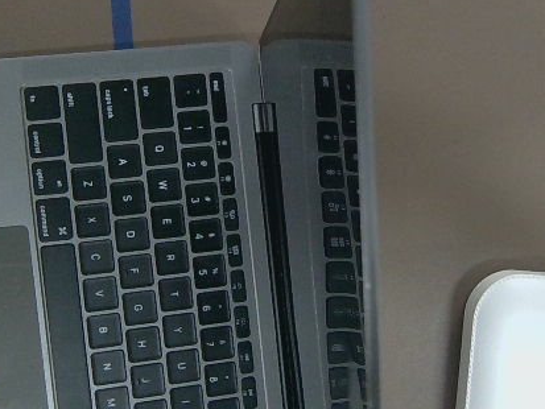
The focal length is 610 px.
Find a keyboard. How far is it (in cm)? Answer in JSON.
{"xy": [133, 166], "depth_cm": 32.1}
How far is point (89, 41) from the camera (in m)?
0.32
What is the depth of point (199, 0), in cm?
32.9
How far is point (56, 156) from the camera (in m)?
0.32
